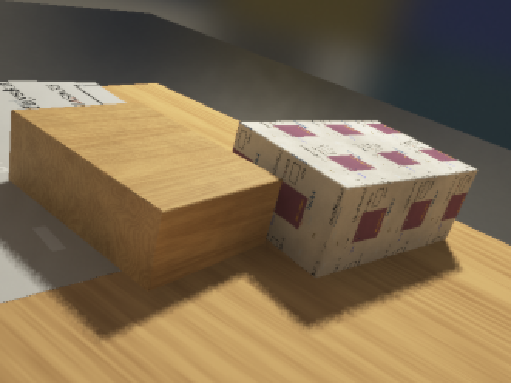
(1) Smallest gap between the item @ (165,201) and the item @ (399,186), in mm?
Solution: About 7 mm
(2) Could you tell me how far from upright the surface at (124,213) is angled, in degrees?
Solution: About 0°
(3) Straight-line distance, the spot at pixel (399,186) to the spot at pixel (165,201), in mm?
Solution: About 194 mm
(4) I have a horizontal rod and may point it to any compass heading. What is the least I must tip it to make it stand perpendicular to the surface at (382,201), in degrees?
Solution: About 0°
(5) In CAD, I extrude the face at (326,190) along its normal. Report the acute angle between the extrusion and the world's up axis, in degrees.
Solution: About 90°
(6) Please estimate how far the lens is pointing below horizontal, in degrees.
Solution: About 23°
